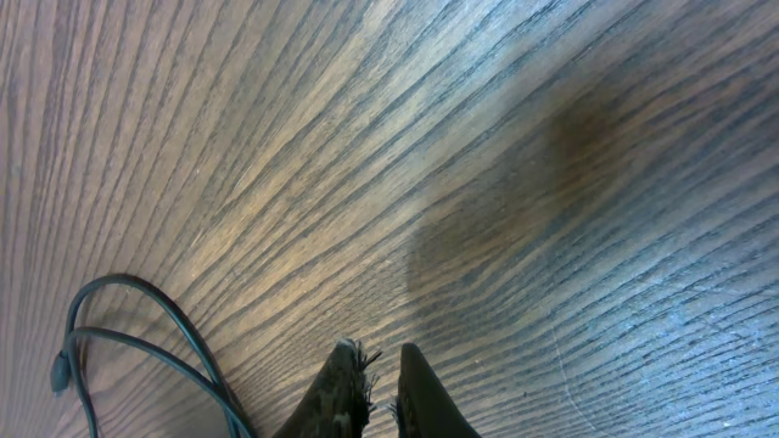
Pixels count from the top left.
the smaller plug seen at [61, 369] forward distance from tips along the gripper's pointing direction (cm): 11.6
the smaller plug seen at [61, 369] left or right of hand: left
